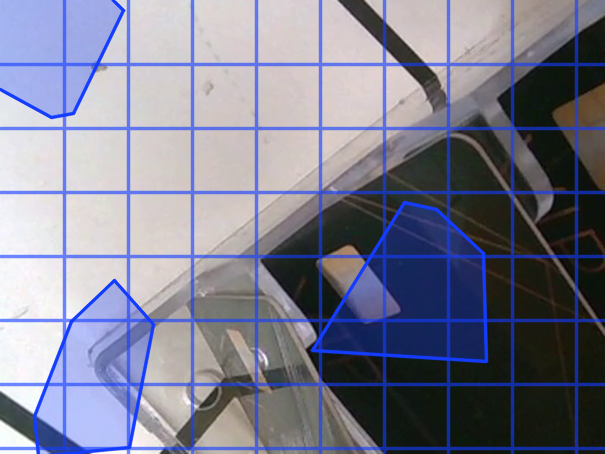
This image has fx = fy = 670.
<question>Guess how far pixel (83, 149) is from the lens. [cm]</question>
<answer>12.7 cm</answer>
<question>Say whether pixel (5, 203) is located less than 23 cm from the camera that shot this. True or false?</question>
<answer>True</answer>
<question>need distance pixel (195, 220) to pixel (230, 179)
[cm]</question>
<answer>1.0 cm</answer>
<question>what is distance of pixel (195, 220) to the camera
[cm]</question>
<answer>13.0 cm</answer>
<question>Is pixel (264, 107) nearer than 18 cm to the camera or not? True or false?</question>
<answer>True</answer>
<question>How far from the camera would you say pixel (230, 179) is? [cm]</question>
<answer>13.1 cm</answer>
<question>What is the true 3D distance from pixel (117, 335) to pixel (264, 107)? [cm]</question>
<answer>5.1 cm</answer>
